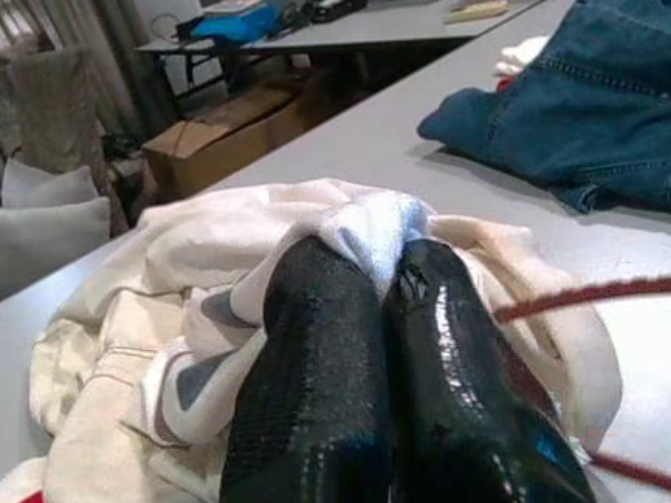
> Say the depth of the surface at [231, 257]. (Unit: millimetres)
about 419 mm
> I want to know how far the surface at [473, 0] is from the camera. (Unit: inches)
about 52.3 in
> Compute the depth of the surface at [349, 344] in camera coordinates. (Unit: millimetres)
about 69 mm
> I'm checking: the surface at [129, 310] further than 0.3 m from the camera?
yes
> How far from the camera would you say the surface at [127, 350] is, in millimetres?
about 391 mm
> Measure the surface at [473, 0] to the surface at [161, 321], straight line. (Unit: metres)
about 1.146 m
